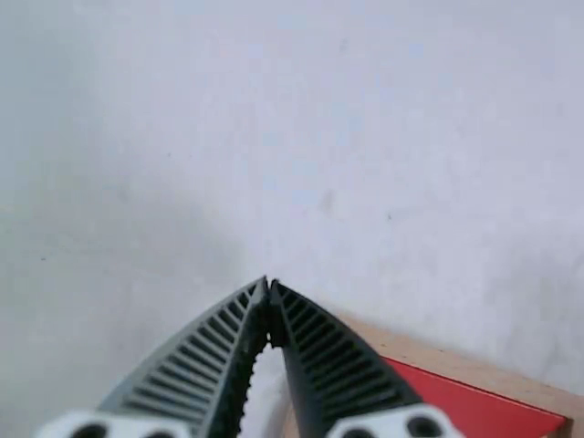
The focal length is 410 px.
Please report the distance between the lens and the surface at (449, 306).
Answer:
Depth: 175 mm.
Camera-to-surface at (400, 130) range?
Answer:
Somewhere near 189 mm.
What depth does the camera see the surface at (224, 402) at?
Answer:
Somewhere near 82 mm.
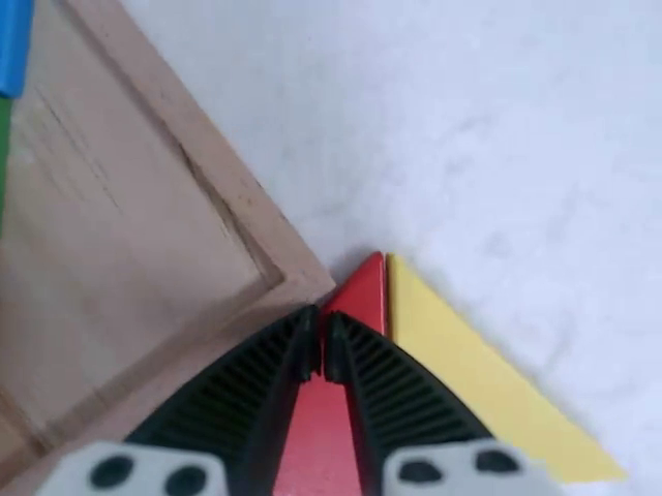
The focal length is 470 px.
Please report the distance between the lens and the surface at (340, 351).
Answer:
Depth: 110 mm.
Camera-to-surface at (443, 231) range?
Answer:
Somewhere near 135 mm.
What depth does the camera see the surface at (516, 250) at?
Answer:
Somewhere near 138 mm.
